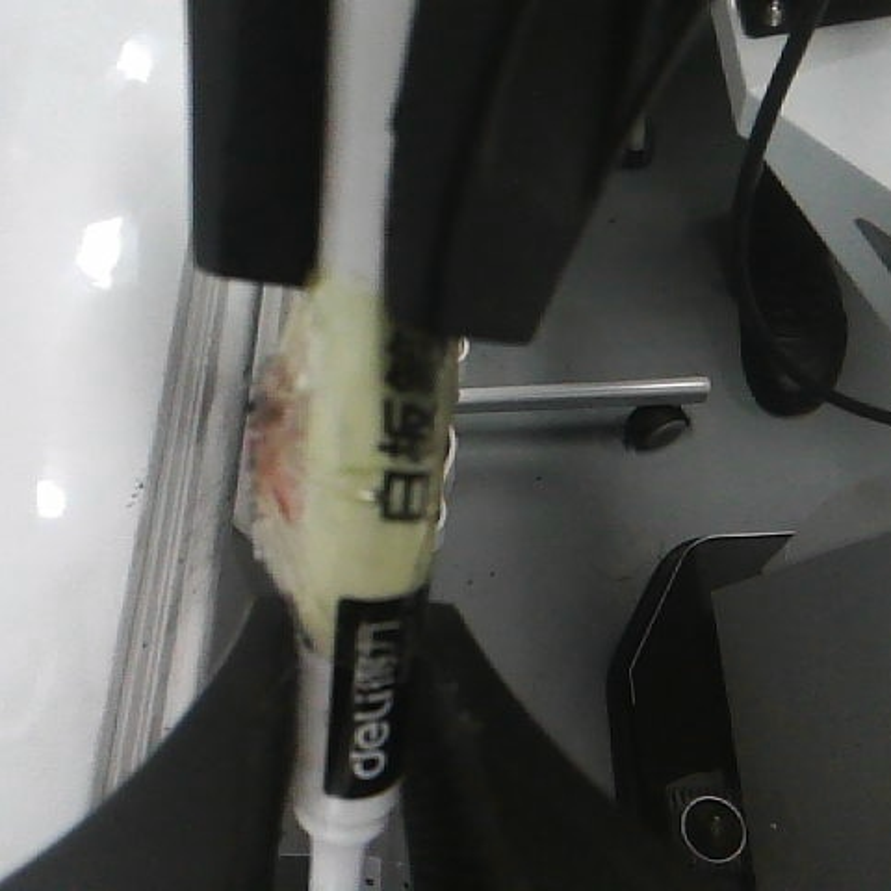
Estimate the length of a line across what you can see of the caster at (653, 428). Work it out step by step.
Actual size ~ 7.4 cm
Endpoints: (624, 428), (689, 428)
Size in the image = 689 - 624 = 65 px
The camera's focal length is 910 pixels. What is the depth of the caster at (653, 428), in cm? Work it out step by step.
Distance from the camera = focal length * actual size / size in the image = 910 * 7.4 / 65 = 103.6 cm
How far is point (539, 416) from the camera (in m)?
1.13
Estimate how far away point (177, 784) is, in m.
0.07
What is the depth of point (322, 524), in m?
0.09
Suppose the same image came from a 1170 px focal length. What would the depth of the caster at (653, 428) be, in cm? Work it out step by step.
Distance from the camera = focal length * actual size / size in the image = 1170 * 7.4 / 65 = 133.2 cm
